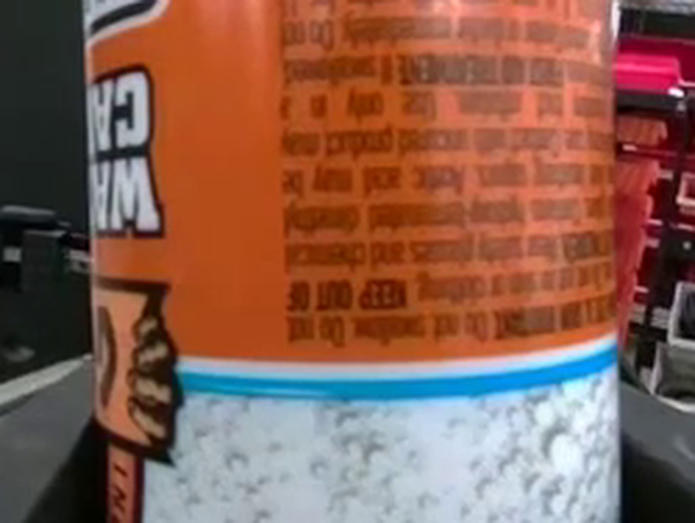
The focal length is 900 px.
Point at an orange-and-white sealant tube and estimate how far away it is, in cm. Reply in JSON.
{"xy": [357, 146], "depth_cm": 6.4}
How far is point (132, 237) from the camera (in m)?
0.072
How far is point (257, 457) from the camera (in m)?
0.065
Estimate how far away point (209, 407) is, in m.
0.067
